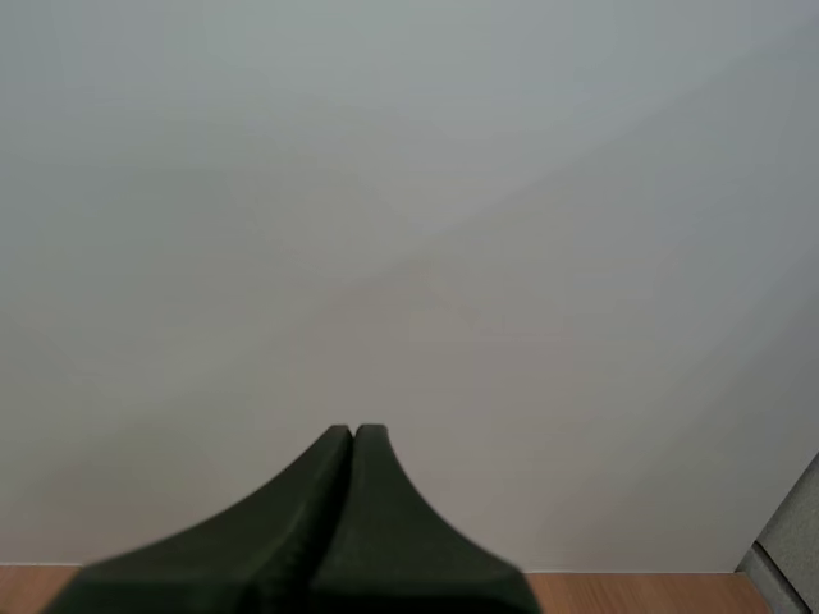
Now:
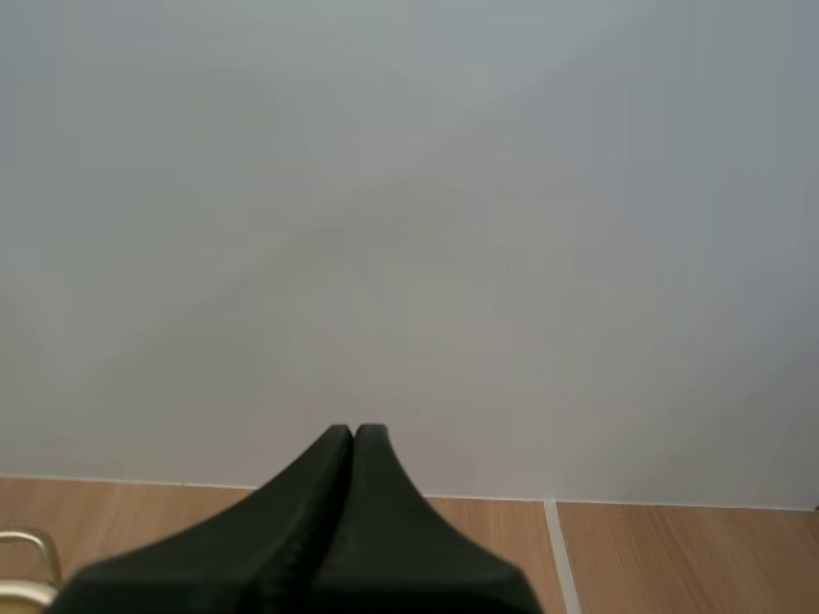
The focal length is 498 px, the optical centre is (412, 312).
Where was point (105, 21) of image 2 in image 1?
[131, 174]
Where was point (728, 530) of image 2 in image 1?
[659, 594]
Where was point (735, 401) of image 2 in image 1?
[646, 470]
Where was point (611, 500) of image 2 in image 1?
[553, 569]
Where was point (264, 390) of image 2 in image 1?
[233, 469]
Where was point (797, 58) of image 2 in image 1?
[641, 209]
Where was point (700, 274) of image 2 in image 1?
[600, 362]
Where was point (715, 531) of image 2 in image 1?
[648, 595]
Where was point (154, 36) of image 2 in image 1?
[167, 185]
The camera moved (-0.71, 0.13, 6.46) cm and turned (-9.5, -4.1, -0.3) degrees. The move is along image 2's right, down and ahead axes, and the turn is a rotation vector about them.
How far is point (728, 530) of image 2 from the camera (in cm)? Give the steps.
In image 1: (659, 594)
Lens distortion: small
With the camera's turn undone = (659, 594) rotated by (9.5, 4.1, 0.3) degrees = (683, 503)
Shift in x = 683 - 728 = -45 px
Pixels from centre = 683 - 412 = 271 px
Depth = (focal length * move right - pixels from centre * move ahead) / shift = (498 * (-0.71) - 271 * 6.46) / (-45) = (-353.58 - 1750.66) / (-45) = -2104.24 / (-45) = 46.8 cm
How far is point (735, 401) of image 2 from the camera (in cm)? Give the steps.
In image 1: (646, 470)
Lens distortion: small
With the camera's turn undone = (646, 470) rotated by (9.5, 4.1, 0.3) degrees = (680, 388)
Shift in x = 680 - 735 = -55 px
Pixels from centre = 680 - 412 = 268 px
Depth = (focal length * move right - pixels from centre * move ahead) / shift = (498 * (-0.71) - 268 * 6.46) / (-55) = (-353.58 - 1731.28) / (-55) = -2084.86 / (-55) = 37.9 cm
